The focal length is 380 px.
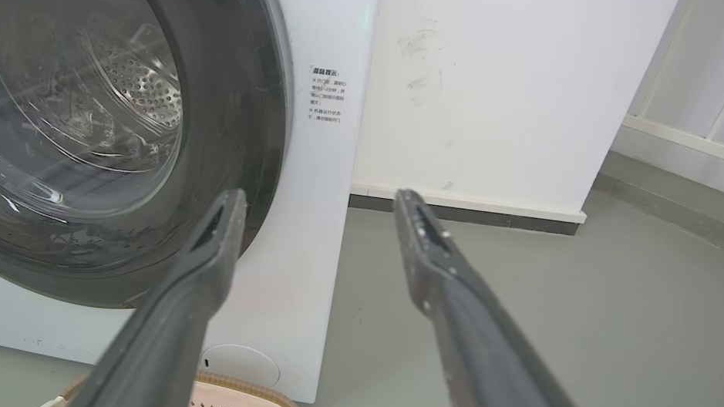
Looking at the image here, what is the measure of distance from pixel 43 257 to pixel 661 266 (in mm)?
1308

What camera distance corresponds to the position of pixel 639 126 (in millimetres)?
1376

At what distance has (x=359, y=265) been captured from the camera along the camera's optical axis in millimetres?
910

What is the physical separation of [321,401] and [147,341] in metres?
0.63

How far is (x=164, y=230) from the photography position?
1.195 feet

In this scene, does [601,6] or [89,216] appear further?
[601,6]

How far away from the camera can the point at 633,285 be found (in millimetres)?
969

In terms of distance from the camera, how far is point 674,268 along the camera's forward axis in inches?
41.37

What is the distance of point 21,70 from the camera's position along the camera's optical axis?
364 millimetres

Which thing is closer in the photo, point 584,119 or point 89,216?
point 89,216

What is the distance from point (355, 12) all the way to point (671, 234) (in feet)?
4.27

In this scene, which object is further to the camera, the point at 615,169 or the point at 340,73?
the point at 615,169

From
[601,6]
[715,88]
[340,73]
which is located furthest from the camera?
[715,88]

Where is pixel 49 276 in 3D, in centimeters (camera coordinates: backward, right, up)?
(-39.0, -35.5, -8.5)

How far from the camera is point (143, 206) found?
0.37m

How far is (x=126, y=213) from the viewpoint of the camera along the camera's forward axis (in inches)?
14.91

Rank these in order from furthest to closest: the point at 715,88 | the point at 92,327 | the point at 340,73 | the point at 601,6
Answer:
the point at 715,88, the point at 601,6, the point at 92,327, the point at 340,73

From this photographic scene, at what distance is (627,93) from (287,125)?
0.92 meters

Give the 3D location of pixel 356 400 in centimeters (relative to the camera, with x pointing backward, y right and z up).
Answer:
(-62.7, -1.1, -31.6)

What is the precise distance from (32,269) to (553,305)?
36.69 inches

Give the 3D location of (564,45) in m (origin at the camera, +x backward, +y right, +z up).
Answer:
(-0.864, 0.445, 0.349)

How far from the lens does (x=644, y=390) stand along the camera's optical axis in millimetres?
716

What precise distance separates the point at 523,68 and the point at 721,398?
723 millimetres
